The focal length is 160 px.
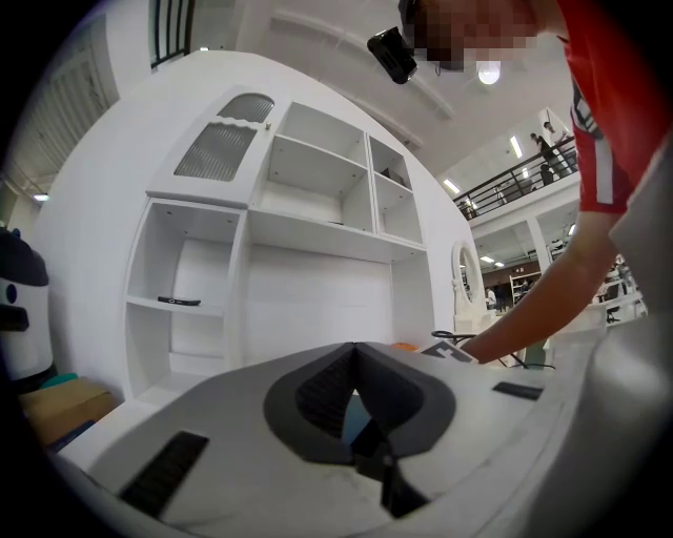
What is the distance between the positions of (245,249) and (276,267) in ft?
0.558

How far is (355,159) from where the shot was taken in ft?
2.311

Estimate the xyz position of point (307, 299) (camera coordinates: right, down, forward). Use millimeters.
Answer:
(-124, 127, 597)

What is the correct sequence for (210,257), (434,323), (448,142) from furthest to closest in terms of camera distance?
(448,142)
(434,323)
(210,257)

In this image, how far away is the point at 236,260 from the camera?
313mm

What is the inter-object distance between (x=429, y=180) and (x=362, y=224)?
1.491 metres

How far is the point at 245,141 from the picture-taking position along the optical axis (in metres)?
0.362

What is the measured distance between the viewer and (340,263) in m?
0.694

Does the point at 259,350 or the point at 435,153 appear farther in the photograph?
the point at 435,153

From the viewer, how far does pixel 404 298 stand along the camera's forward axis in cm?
70.8

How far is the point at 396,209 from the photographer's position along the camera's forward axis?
79.8 centimetres

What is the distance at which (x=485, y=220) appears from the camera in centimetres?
178.1

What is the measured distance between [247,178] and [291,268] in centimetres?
34.9

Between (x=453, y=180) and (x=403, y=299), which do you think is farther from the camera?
(x=453, y=180)

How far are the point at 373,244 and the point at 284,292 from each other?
0.370 metres

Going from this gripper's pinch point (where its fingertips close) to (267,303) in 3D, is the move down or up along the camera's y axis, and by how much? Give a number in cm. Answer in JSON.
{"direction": "down", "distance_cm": 7.5}

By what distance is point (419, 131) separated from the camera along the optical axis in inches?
132.50

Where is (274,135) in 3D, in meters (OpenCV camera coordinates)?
(-0.217, -0.443, 0.418)

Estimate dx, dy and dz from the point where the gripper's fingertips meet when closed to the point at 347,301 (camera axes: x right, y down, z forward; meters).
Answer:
(0.025, 0.092, 0.558)

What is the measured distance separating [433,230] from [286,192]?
1135mm

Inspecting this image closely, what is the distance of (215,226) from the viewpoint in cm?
38.1

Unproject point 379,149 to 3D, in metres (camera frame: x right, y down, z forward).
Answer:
(0.216, -0.648, 0.743)

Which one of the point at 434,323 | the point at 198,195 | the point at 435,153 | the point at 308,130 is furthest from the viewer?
the point at 435,153

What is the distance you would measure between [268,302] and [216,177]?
0.423 metres

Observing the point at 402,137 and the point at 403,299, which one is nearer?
the point at 403,299

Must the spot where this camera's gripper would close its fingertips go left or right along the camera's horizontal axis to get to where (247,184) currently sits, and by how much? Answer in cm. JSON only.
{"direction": "left", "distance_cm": 24.1}

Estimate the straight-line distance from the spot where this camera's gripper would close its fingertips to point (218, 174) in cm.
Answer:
47.9
